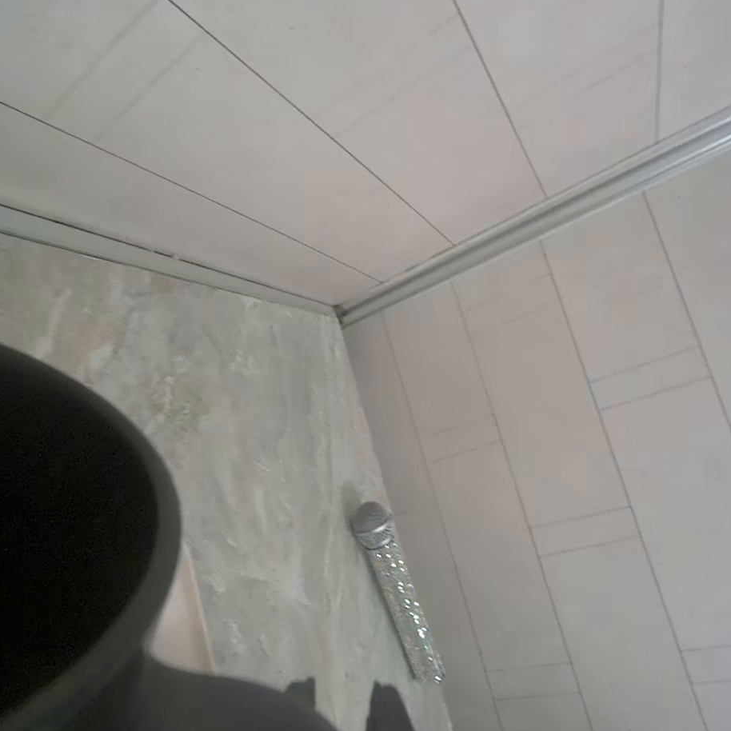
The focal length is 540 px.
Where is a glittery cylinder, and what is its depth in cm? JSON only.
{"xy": [374, 520], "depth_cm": 64.7}
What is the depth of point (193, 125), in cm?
41.0
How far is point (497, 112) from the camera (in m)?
0.49
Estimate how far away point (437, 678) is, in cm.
68.5
